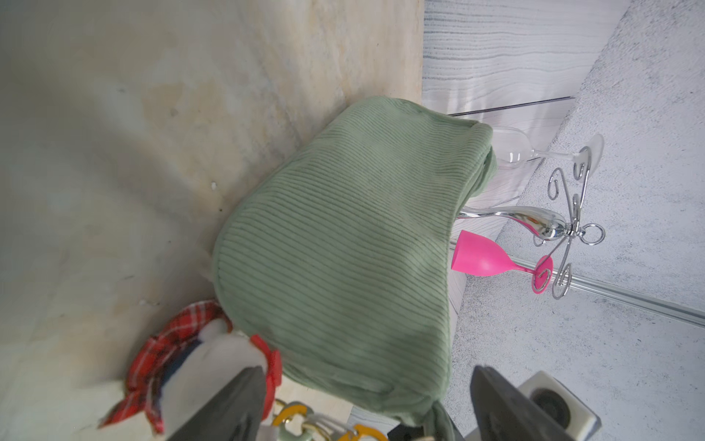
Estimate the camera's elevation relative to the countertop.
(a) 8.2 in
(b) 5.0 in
b
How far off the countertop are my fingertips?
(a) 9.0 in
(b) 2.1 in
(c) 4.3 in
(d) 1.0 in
c
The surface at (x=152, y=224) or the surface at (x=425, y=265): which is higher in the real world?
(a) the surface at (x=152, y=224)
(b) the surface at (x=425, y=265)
b
